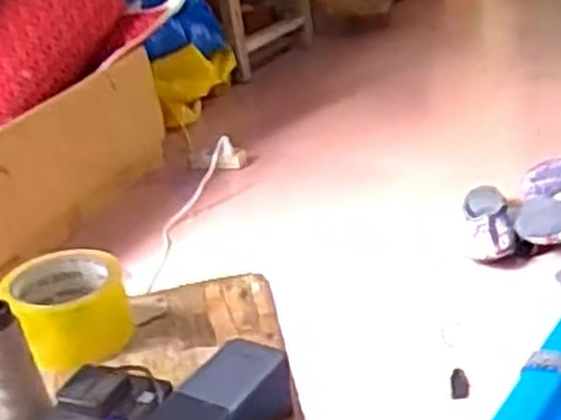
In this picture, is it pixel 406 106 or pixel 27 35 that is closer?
pixel 27 35

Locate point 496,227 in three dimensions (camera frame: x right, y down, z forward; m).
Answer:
(0.390, 0.032, 1.572)

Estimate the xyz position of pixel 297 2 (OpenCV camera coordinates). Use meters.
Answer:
(0.055, -0.654, 2.826)

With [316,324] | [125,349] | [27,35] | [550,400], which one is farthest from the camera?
[27,35]

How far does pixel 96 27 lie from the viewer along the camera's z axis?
2123 mm

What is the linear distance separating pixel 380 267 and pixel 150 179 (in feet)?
2.125

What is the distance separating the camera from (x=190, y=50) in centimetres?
254.2

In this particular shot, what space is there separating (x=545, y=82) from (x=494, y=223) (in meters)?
0.796

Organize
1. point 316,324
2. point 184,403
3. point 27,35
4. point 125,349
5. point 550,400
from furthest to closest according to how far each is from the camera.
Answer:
point 27,35, point 316,324, point 125,349, point 184,403, point 550,400

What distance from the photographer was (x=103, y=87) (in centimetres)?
208.8

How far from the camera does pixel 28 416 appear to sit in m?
0.659

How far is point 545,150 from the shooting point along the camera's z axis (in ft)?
6.781

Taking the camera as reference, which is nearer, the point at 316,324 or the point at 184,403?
the point at 184,403

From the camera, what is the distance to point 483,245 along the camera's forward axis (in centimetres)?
158.5

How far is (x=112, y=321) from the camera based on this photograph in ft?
2.581

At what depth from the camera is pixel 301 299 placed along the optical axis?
1.791 meters

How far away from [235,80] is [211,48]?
0.813 feet

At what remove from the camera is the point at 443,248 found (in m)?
1.666

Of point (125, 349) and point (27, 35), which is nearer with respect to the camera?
point (125, 349)

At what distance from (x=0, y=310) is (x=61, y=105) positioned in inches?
53.98

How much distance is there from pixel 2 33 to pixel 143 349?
1.448 m

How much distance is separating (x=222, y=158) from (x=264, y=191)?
0.497 feet

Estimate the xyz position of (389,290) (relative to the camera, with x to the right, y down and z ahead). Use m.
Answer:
(0.204, 0.150, 1.645)
